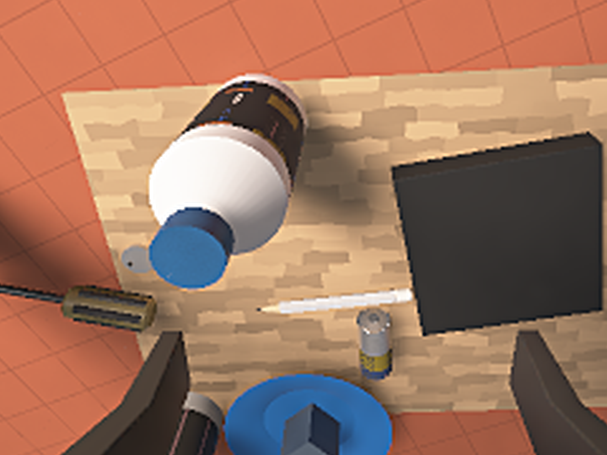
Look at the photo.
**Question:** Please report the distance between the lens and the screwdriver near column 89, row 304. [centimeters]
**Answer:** 38.6

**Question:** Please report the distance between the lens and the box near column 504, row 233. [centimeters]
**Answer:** 31.6

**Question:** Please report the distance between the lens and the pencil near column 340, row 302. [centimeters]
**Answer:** 38.0

